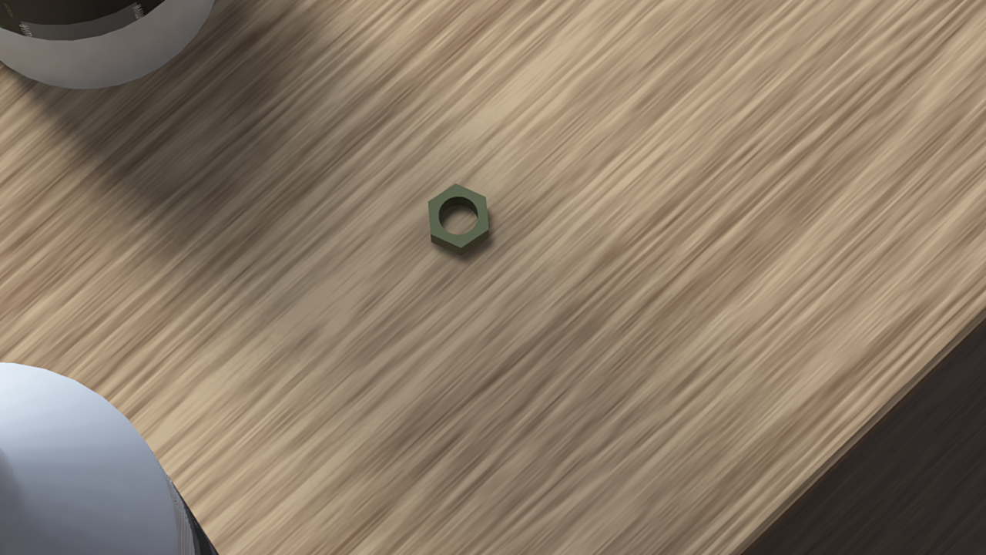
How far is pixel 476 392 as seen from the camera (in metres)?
0.718

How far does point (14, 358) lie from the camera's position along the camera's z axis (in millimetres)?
720

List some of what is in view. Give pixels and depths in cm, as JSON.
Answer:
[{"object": "nut", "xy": [455, 199], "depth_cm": 72.6}]

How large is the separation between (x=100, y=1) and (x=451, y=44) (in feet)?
0.360

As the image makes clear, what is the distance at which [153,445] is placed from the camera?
71.4 cm

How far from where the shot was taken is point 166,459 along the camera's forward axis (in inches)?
28.08

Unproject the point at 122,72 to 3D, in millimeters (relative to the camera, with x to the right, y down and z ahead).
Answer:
(-103, -57, 732)

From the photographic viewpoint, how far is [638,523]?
0.709m

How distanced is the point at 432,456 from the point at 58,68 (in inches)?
5.85

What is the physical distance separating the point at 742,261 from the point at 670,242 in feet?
0.068

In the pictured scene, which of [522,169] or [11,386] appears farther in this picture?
[522,169]

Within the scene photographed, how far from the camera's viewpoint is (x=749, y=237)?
729mm

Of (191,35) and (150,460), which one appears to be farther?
(191,35)

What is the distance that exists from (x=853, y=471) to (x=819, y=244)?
0.725 meters

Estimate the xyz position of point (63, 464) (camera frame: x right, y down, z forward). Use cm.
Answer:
(-8.0, 3.5, 48.9)

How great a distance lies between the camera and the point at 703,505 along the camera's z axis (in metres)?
0.710

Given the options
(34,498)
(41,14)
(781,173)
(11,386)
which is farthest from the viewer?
(781,173)

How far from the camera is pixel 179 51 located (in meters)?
0.742
